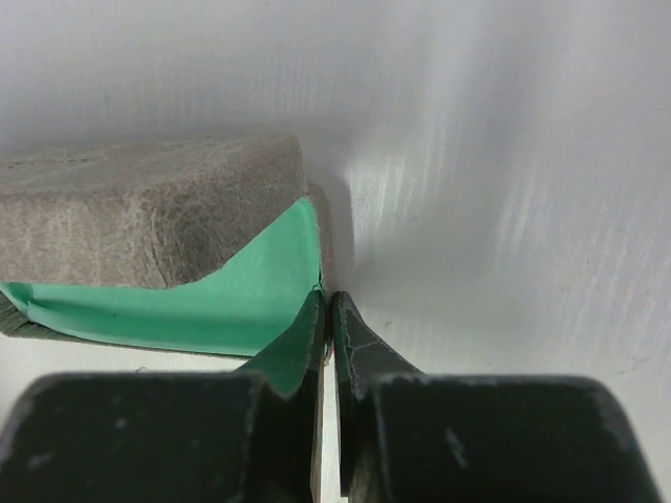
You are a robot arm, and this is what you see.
What is the depth value of the surface at (x=622, y=272)?
=> The camera is 124 mm from the surface at (x=622, y=272).
What is the depth value of the surface at (x=285, y=17)?
=> The camera is 124 mm from the surface at (x=285, y=17).
What is the depth value of the surface at (x=202, y=154)?
=> The camera is 99 mm from the surface at (x=202, y=154).
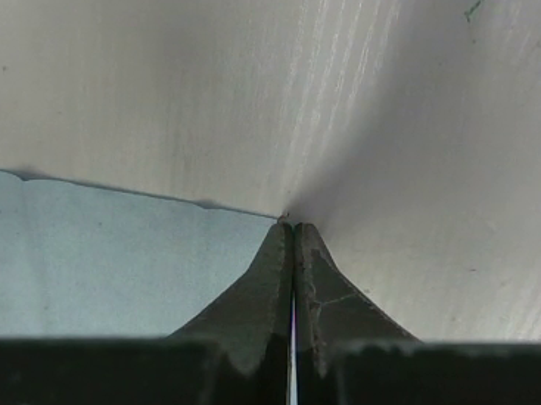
What is the depth value of the surface at (x=98, y=198)?
=> The camera is 157 mm from the surface at (x=98, y=198).
What is the depth value of the surface at (x=16, y=15)?
=> The camera is 133 mm from the surface at (x=16, y=15).
What is the depth value of the surface at (x=394, y=234)?
=> The camera is 146 mm from the surface at (x=394, y=234).
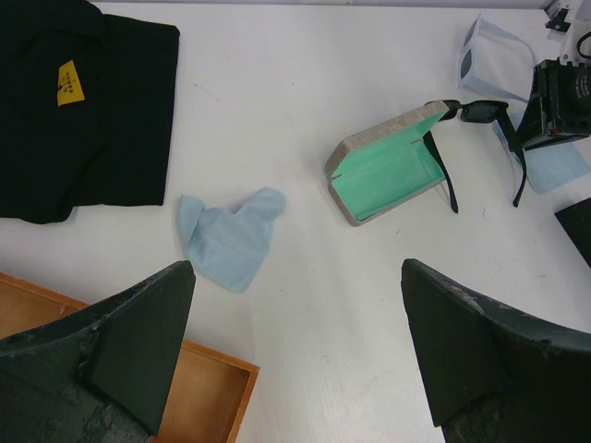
What is the depth value of the surface at (x=122, y=357)?
=> The camera is 89 mm from the surface at (x=122, y=357).
What is the depth value of the surface at (x=259, y=107)?
=> The camera is 471 mm from the surface at (x=259, y=107).
What is the depth value of the surface at (x=296, y=377)?
=> The camera is 358 mm from the surface at (x=296, y=377).
